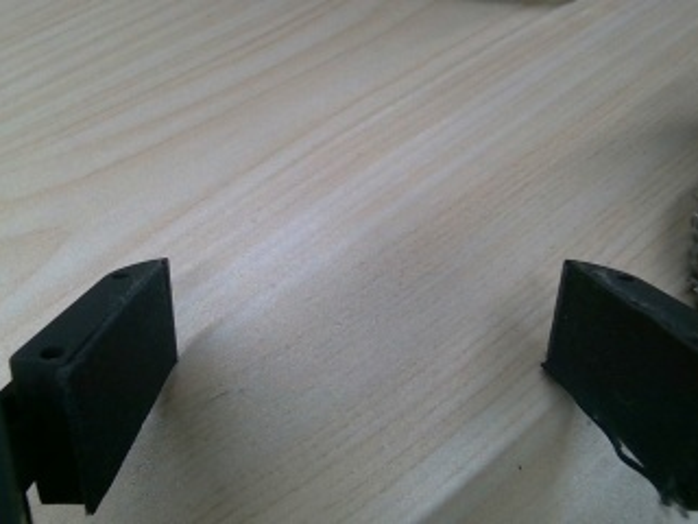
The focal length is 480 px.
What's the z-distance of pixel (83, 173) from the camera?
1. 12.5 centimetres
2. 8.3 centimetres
1
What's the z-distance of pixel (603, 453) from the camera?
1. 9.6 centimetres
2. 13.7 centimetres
1
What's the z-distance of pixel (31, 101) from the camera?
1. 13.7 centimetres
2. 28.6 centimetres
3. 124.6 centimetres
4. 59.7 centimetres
1
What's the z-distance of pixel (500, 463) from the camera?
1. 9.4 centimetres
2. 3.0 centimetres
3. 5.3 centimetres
1
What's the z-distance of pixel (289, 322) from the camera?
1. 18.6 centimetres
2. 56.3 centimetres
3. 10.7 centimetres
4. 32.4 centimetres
3
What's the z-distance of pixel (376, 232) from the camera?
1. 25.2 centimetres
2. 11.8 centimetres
2
